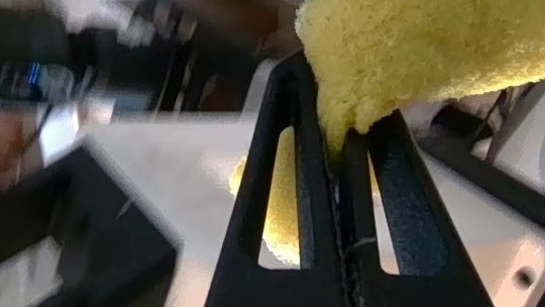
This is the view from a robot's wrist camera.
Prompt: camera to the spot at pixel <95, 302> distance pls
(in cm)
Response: Around 25.6 centimeters.

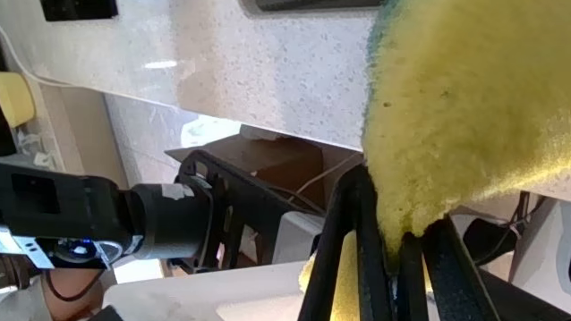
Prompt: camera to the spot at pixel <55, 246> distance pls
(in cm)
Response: Around 54.5 centimeters.

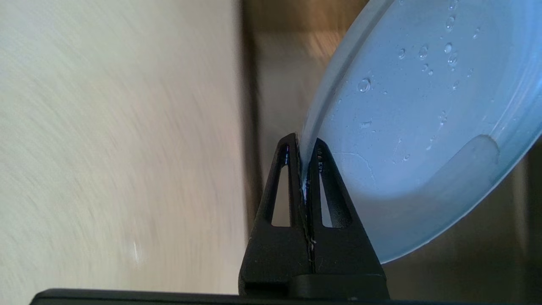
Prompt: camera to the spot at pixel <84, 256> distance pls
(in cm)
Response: Around 24.9 centimeters.

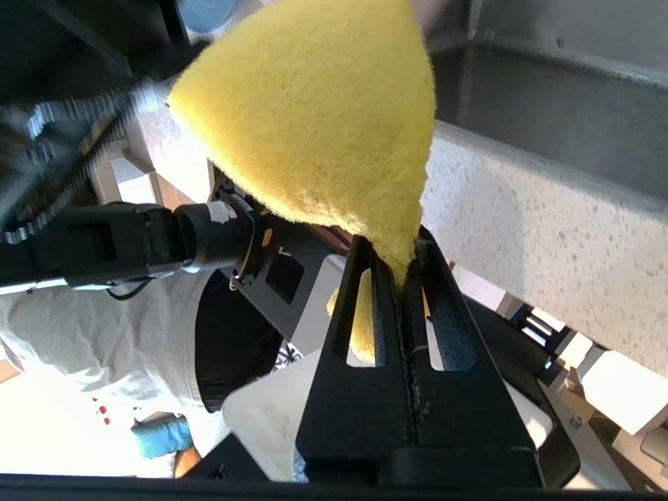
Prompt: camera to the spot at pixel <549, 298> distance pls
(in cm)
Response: Around 30.6 centimeters.

